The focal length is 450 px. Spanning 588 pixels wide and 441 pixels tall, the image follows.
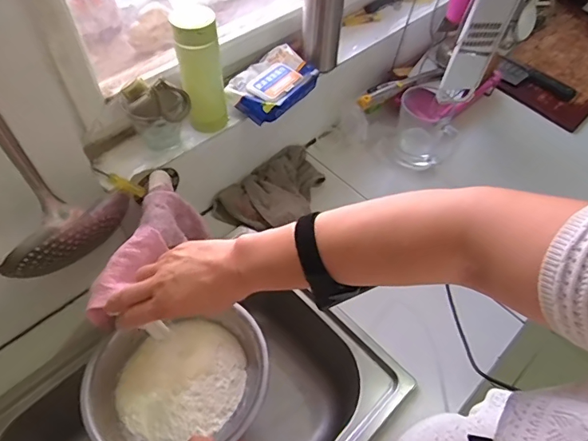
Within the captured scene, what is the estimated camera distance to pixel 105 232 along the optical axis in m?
0.603

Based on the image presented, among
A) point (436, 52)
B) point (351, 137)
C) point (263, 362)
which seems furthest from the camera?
point (436, 52)

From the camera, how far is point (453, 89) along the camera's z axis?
0.911 m

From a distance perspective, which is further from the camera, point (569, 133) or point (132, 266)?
point (569, 133)

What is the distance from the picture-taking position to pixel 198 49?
626 millimetres

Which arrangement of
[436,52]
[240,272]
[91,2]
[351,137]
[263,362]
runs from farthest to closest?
[436,52] > [351,137] > [91,2] > [263,362] > [240,272]

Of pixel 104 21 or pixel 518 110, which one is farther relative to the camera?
pixel 518 110

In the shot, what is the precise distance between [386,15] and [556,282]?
89.0 centimetres

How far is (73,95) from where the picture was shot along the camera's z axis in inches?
24.55

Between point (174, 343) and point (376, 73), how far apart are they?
0.758 meters

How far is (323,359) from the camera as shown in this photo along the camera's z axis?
2.842ft

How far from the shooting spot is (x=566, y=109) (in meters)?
1.103

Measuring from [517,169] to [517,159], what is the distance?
0.088 ft

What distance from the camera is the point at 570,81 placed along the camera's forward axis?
119.3 centimetres

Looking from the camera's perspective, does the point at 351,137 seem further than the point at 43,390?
Yes

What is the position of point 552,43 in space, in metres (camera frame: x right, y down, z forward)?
(0.797, -0.545, 1.334)

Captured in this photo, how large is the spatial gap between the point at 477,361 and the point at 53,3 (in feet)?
2.314

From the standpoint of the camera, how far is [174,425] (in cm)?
55.3

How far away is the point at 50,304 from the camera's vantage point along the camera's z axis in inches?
27.36

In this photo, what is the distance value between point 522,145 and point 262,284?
2.993 feet

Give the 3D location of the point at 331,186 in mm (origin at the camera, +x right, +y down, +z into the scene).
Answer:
(77, -70, 913)

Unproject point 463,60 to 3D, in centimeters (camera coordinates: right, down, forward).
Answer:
(33.3, -31.5, 86.0)

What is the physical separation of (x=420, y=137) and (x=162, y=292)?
0.746 meters
